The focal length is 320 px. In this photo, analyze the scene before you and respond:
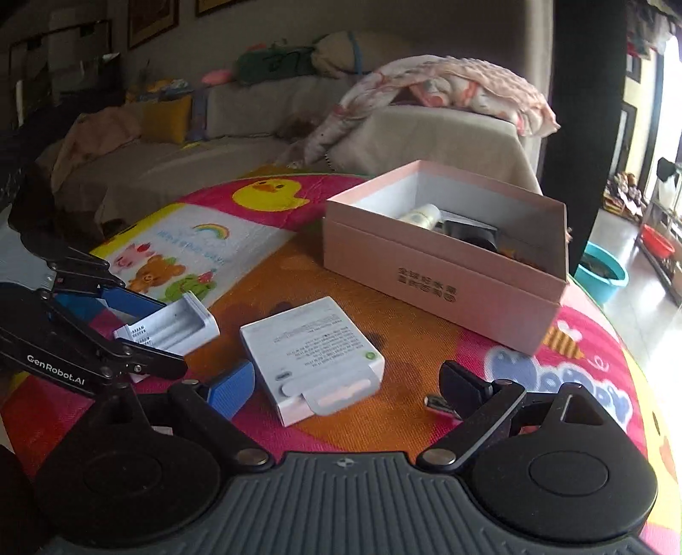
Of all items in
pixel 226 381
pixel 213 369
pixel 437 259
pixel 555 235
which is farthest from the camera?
pixel 555 235

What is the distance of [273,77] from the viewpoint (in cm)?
105.9

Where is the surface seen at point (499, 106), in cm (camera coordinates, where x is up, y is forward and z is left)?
(31.0, 43.4, -26.5)

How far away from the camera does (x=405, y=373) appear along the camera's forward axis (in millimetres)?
197

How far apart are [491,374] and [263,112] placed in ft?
4.372

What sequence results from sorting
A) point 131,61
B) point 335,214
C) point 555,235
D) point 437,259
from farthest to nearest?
point 131,61
point 555,235
point 335,214
point 437,259

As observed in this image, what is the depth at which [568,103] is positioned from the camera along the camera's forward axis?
2.003 ft

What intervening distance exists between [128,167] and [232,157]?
0.569 metres

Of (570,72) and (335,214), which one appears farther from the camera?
(570,72)

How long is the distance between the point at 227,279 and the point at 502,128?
0.437 metres

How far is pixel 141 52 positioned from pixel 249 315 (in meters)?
2.551

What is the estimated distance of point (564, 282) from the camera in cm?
16.7

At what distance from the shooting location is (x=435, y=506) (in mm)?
42

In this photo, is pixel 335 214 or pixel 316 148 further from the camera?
pixel 316 148

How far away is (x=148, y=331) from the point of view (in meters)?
0.194

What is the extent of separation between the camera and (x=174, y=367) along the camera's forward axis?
17.2cm

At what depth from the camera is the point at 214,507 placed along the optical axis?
4.0 centimetres

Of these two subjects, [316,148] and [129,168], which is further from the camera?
[129,168]

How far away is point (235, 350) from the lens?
0.209 meters

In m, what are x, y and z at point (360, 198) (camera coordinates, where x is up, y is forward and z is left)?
(0.084, 0.292, -0.015)

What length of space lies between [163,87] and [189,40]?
338 mm

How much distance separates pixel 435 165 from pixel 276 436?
1.138 feet

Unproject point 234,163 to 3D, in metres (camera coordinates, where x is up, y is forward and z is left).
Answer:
(0.364, 0.851, 0.325)
